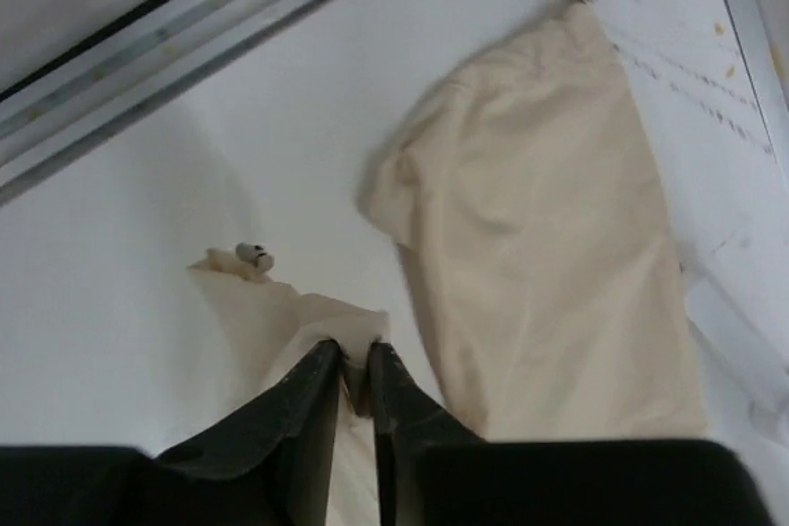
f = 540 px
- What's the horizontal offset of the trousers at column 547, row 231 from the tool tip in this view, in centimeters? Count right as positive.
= 12
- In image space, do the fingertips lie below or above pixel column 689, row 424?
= above
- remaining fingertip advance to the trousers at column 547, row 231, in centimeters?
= 20
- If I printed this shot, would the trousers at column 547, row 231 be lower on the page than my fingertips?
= no
